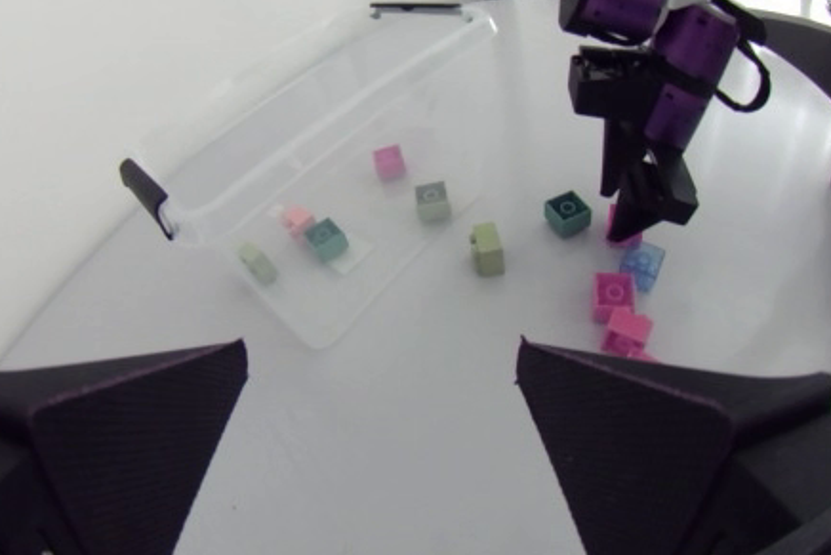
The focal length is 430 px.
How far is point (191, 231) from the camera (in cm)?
20.6
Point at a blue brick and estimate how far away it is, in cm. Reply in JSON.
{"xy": [641, 260], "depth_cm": 29.2}
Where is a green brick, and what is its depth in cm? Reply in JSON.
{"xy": [485, 237], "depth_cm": 34.0}
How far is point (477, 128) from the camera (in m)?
0.502
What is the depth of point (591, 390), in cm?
7.1
